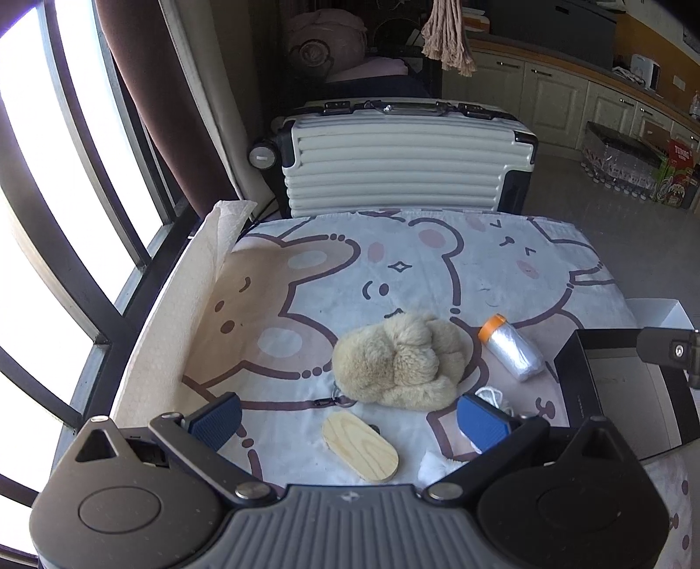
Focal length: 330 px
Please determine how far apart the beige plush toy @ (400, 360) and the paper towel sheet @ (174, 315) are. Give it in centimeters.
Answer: approx 26.0 centimeters
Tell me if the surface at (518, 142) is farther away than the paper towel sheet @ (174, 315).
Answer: Yes
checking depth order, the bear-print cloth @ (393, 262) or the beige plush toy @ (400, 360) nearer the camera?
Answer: The beige plush toy.
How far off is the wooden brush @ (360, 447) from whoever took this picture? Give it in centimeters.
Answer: Maybe 31.7 centimeters.
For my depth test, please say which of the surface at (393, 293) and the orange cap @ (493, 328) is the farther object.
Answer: The surface at (393, 293) is more distant.
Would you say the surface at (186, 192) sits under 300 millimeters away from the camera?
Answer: No
